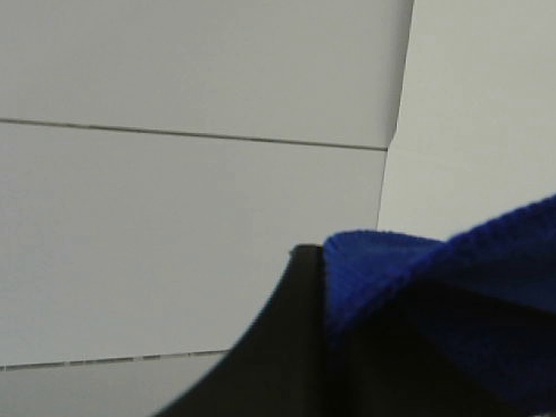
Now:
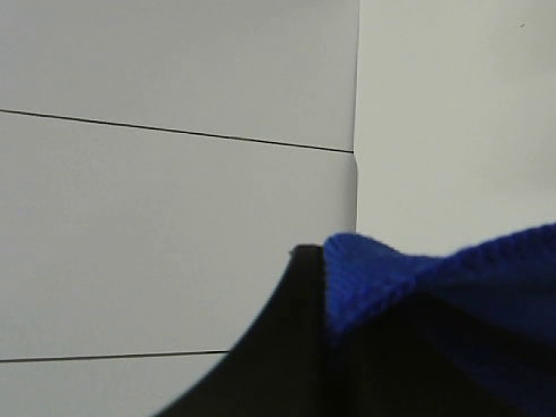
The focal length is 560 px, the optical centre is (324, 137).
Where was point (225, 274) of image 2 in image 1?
[270, 64]
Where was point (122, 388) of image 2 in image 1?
[168, 161]
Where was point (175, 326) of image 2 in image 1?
[219, 110]
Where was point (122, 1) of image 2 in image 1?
out of view
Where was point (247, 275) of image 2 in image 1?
[292, 68]
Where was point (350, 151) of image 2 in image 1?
out of view
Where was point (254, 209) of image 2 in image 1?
[302, 0]
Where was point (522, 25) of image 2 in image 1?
out of view
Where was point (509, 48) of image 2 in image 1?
out of view
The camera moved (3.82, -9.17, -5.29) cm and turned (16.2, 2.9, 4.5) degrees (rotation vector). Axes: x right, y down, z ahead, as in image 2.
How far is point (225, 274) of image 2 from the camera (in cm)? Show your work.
In image 1: (270, 64)
Lens distortion: small
Corrected for the turn = (270, 64) rotated by (-16.2, -2.9, -4.5) degrees = (241, 229)
Parallax in y = 229 - 274 = -45 px
Pixels from centre = 229 - 137 = 92 px
Depth = (focal length * move down - pixels from centre * move ahead) / parallax = (560 * (-9.17) - 92 * (-5.29)) / (-45) = (-5135.2 - (-486.68)) / (-45) = -4648.52 / (-45) = 103.3 cm
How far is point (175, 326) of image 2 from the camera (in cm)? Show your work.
In image 1: (219, 110)
Lens distortion: small
Corrected for the turn = (219, 110) rotated by (-16.2, -2.9, -4.5) degrees = (190, 281)
Parallax in y = 281 - 326 = -45 px
Pixels from centre = 281 - 137 = 144 px
Depth = (focal length * move down - pixels from centre * move ahead) / parallax = (560 * (-9.17) - 144 * (-5.29)) / (-45) = (-5135.2 - (-761.76)) / (-45) = -4373.44 / (-45) = 97.2 cm
